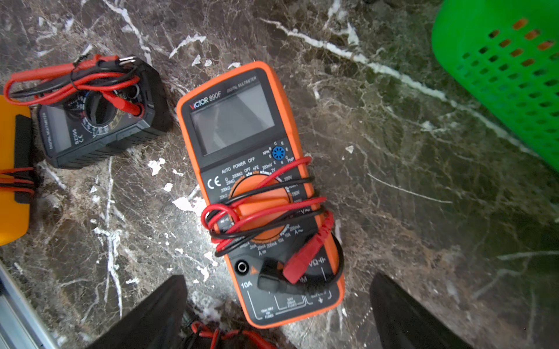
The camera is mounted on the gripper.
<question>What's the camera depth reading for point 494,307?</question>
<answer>approximately 14.9 cm</answer>
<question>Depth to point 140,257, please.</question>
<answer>approximately 19.3 cm</answer>
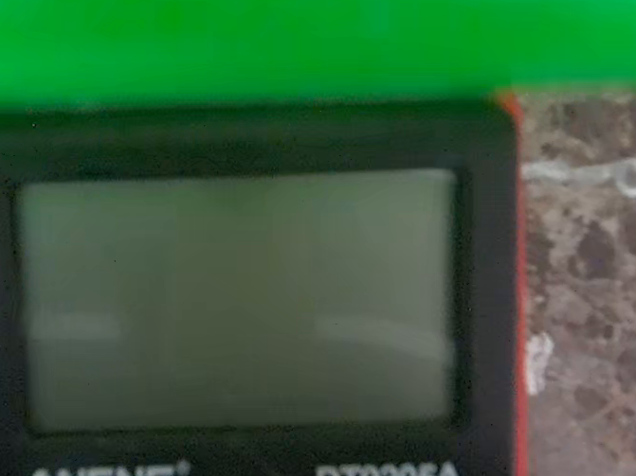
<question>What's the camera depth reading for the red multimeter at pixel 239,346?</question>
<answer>approximately 9.4 cm</answer>
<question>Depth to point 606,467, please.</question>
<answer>approximately 13.5 cm</answer>
